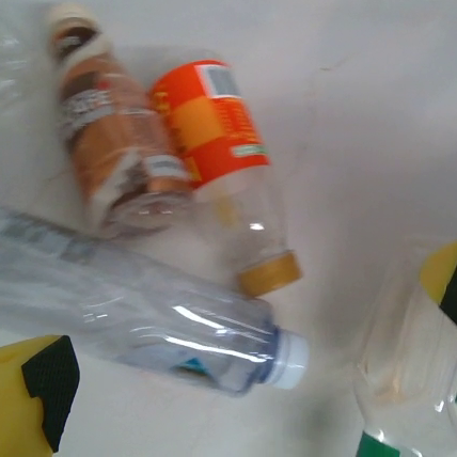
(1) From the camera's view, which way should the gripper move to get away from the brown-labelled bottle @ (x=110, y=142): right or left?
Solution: right
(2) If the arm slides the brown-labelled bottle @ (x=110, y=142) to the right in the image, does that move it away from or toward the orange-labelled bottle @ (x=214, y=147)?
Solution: toward
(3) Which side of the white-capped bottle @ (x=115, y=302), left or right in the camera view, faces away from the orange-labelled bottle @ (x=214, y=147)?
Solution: left
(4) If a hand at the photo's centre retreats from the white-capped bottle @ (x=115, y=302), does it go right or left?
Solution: right
